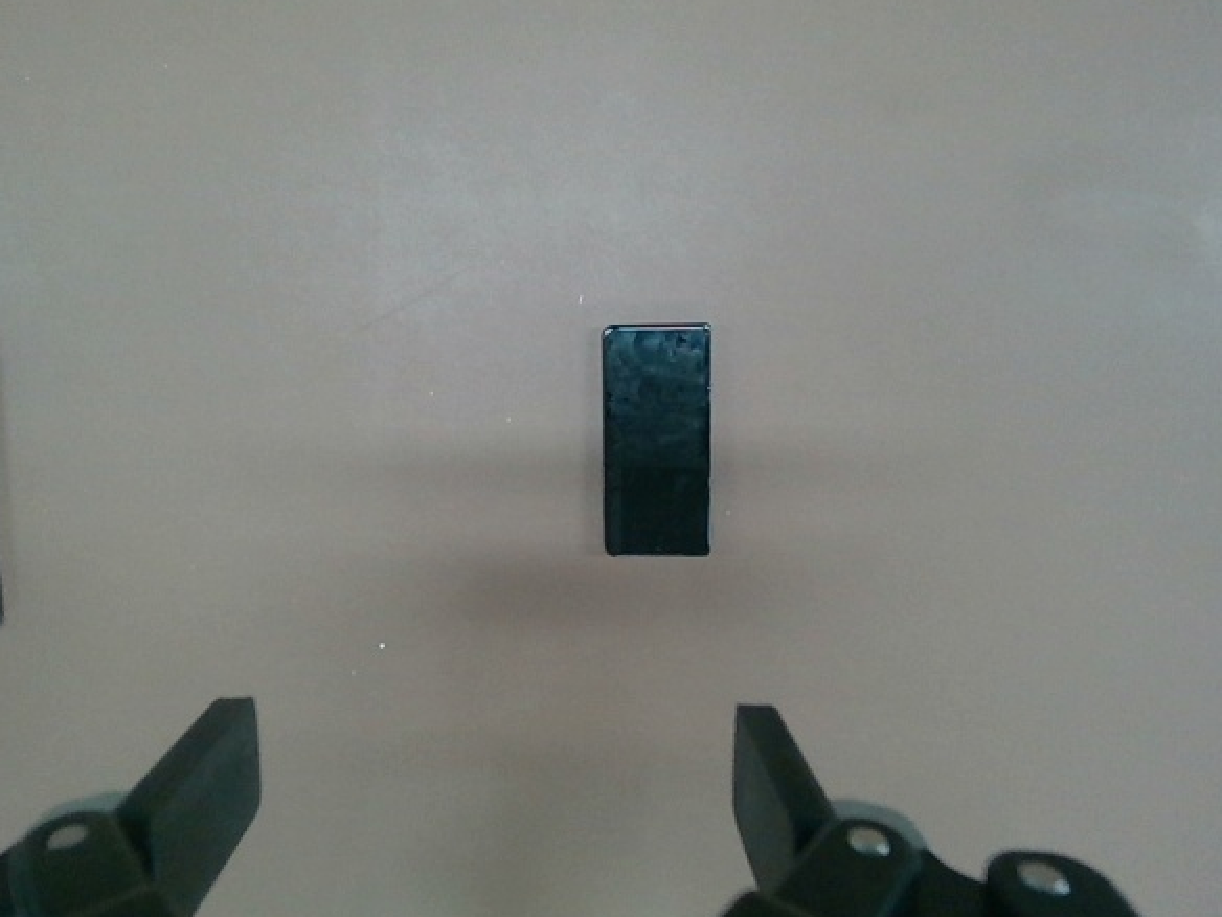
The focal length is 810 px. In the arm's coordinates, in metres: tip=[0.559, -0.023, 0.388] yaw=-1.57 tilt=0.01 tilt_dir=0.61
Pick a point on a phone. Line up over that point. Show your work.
Phone: pixel (658, 363)
Spot straight below the gripper: (540, 454)
Offset right in the image ≈ 0.079 m
Offset up in the image ≈ 0.062 m
Image right, in the arm's axes = (cos(yaw), sin(yaw)) = (cos(-1.57), sin(-1.57)) = (0.001, -1.000)
Image up, in the arm's axes = (-sin(yaw), cos(yaw)) = (1.000, 0.001)
Move = offset right * image right + offset up * image up = 0.079 * (0.001, -1.000) + 0.062 * (1.000, 0.001) = (0.062, -0.079) m
Target = tip + move = (0.559, -0.023) + (0.062, -0.079) = (0.621, -0.102) m
Length of the move = sqrt(0.062^2 + (-0.079)^2) = 0.100 m
Lined up already (within 0.02 m)? 0.100 >= 0.02, so no
